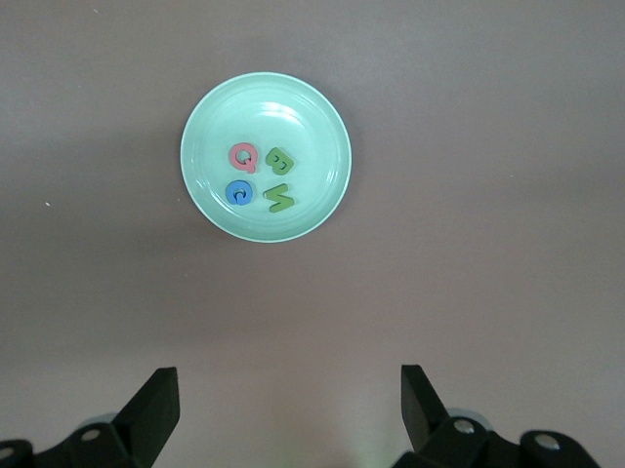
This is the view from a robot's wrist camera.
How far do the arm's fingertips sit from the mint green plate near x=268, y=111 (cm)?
~35.0 cm
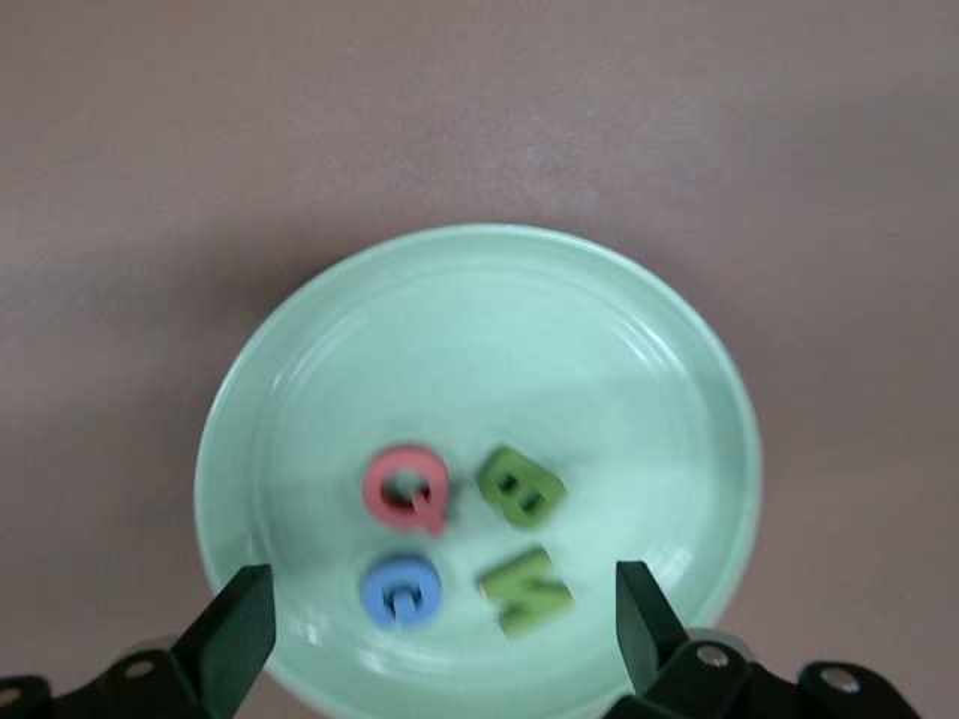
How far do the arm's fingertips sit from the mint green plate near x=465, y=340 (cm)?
~8.3 cm
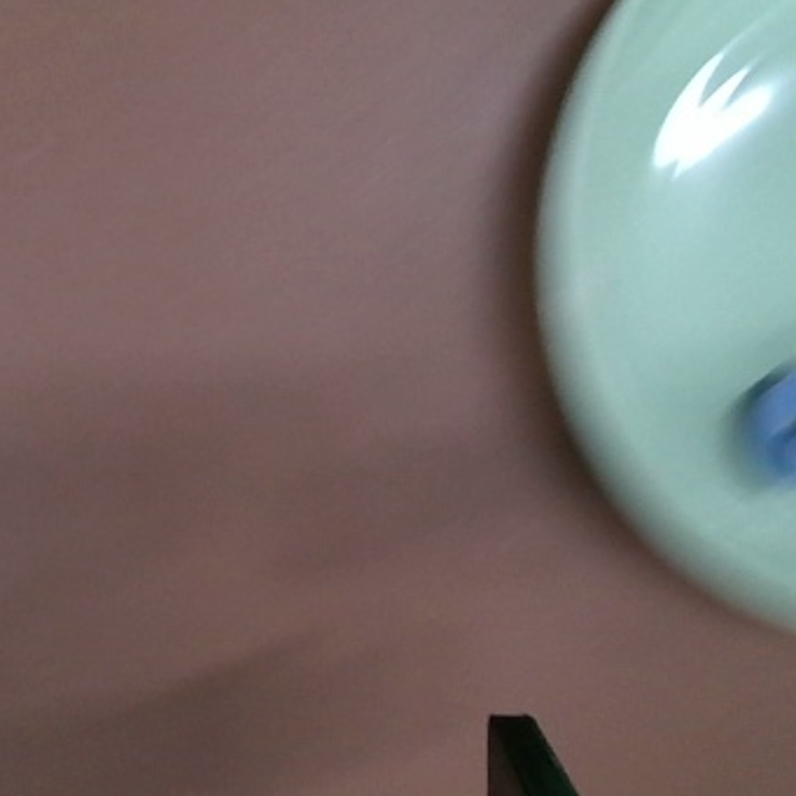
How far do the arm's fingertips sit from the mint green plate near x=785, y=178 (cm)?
~19.7 cm
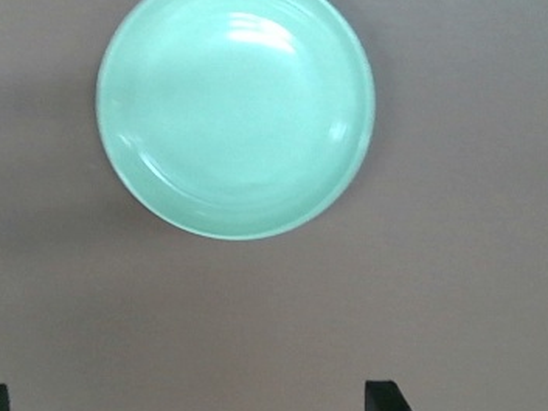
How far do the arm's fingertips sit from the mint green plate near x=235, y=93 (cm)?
~31.5 cm
